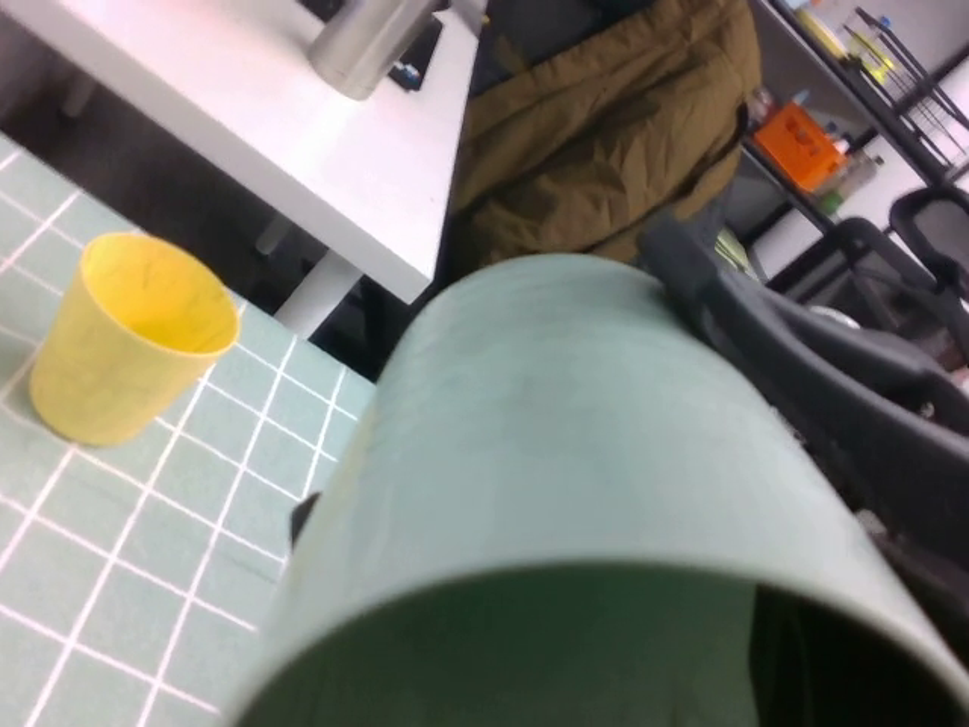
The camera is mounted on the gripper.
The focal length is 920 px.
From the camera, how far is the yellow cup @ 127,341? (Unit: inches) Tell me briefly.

In camera coordinates, the yellow cup @ 127,341 has a depth of 15.4 inches.

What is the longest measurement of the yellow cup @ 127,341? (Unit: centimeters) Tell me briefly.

The length of the yellow cup @ 127,341 is about 10.2 centimeters.

